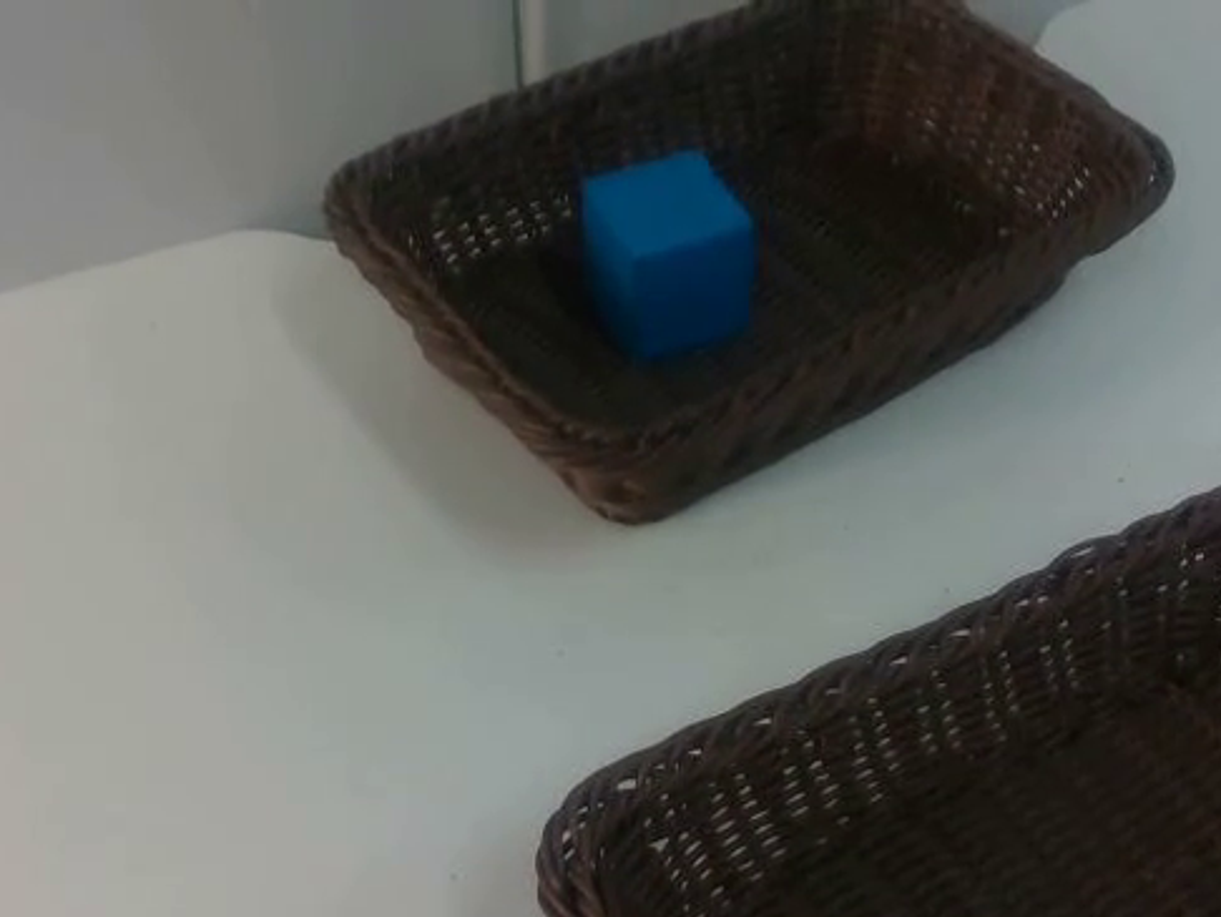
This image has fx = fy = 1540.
[INFO] the blue cube depth estimate: 0.560 m.
[INFO] the blue cube grasp width: 0.066 m.
